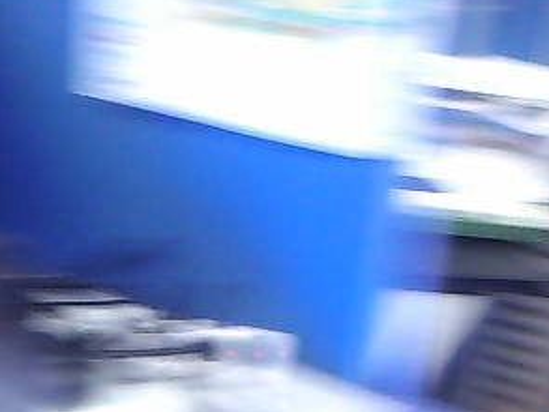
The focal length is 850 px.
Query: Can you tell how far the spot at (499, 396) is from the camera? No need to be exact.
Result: 210 cm.
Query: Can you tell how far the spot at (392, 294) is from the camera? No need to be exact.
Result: 87 cm.
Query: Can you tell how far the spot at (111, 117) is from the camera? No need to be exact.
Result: 88 cm.
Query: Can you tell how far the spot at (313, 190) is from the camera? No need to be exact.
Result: 82 cm.
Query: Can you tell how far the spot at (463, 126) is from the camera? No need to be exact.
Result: 187 cm.
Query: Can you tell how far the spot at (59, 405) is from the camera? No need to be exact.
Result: 67 cm.
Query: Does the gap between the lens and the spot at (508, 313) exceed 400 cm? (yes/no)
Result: No.
